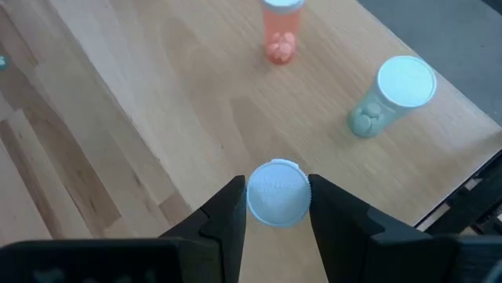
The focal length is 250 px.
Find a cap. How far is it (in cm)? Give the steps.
Location: (278, 189)
Edge pixels: (278, 159), (278, 226)
Size in the image = 226 - 159 = 67 px
Real size ~ 2.6 cm
Depth = focal length * real size / size in the image = 250 * 2.6 / 67 = 9.7 cm
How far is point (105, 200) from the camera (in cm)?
32.5
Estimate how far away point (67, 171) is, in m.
0.338
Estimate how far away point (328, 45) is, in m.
0.187
